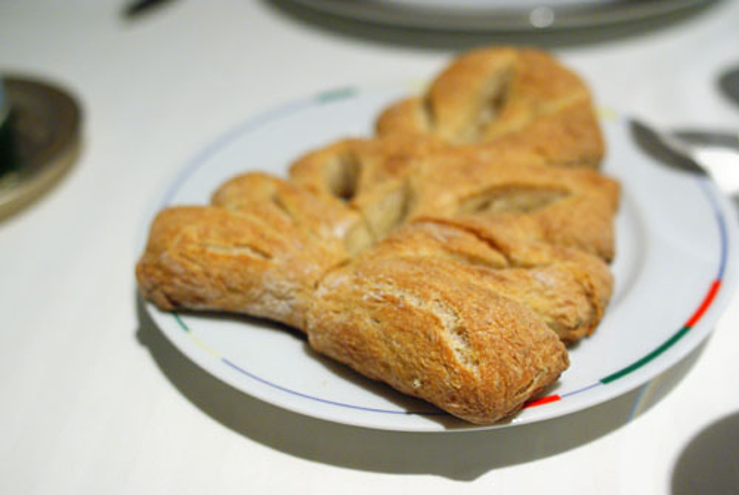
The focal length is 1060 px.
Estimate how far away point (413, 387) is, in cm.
39.9
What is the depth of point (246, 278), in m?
0.434
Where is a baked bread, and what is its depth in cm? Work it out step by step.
Location: (420, 240)
Edge pixels: (141, 288), (615, 204)
Size in pixels = √((615 - 141)² + (288 - 204)²) = 481 px
Real size ≈ 20.0 cm
Depth = focal length · real size / size in pixels = 1060 · 20.0 / 481 = 44.1 cm
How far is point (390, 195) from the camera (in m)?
0.477
